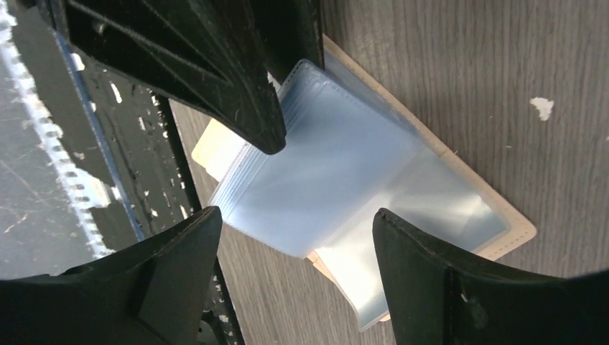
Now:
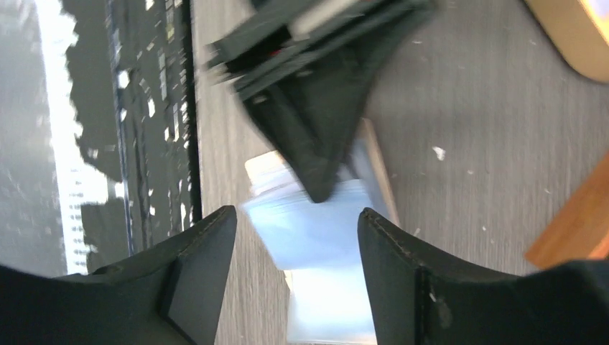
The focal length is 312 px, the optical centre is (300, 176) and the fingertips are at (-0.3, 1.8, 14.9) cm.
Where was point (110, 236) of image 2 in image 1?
[122, 239]
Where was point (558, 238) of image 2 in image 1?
out of view
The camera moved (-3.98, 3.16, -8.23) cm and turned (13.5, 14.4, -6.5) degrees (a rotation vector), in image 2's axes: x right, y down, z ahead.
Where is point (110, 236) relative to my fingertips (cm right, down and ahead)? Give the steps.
In image 1: (122, 239)
Lens distortion: small
Without the rotation = (122, 239) rotated by (-13.5, -14.4, 6.5) degrees = (-39, 312)
Parallax in x = -39 - 110 = -149 px
Pixels from centre = -39 - 300 = -339 px
Depth = (focal length * move right - pixels from centre * move ahead) / parallax = (312 * (-3.98) - (-339) * (-8.23)) / (-149) = (-1241.76 - 2789.97) / (-149) = -4031.73 / (-149) = 27.1 cm
Right of the camera ~ -16.8 cm
Down from the camera ~ 5.2 cm
Offset = (right, down, depth) - fingertips = (-16.8, 5.2, 27.1) - (-0.3, 1.8, 14.9) = (-16.5, 3.4, 12.2) cm
Would the fingertips close on that exact spot? no
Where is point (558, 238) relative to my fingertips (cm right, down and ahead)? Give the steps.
In image 1: out of view, so can't triangulate
Depth by eye ~ 21.3 cm
Right of the camera ~ 17.9 cm
Down from the camera ~ 4.3 cm
Offset = (right, down, depth) - fingertips = (17.9, 4.3, 21.3) - (-0.3, 1.8, 14.9) = (18.2, 2.5, 6.4) cm
Would the fingertips close on that exact spot? no
